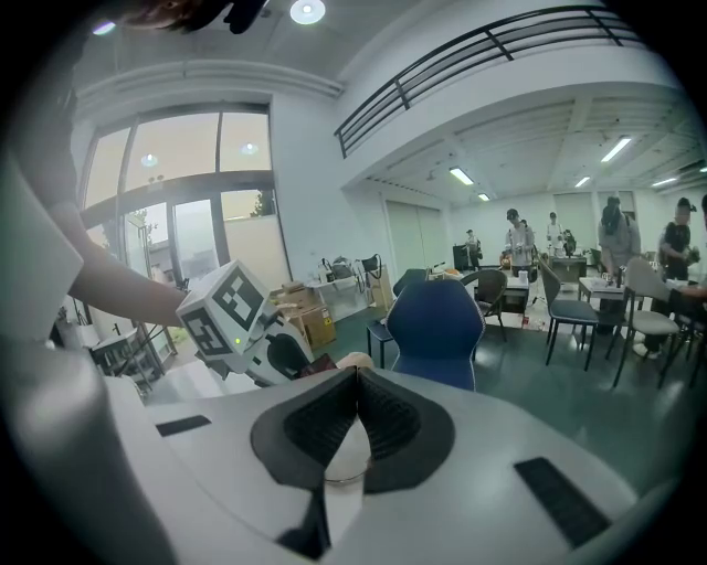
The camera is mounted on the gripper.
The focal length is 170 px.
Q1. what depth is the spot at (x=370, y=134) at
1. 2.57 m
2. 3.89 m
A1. 1

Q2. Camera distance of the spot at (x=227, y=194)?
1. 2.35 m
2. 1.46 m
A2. 1

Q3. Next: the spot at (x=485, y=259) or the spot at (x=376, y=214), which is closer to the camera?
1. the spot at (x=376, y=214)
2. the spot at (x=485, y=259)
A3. 1

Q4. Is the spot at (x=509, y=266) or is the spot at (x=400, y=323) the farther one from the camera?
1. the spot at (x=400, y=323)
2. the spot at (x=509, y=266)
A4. 2

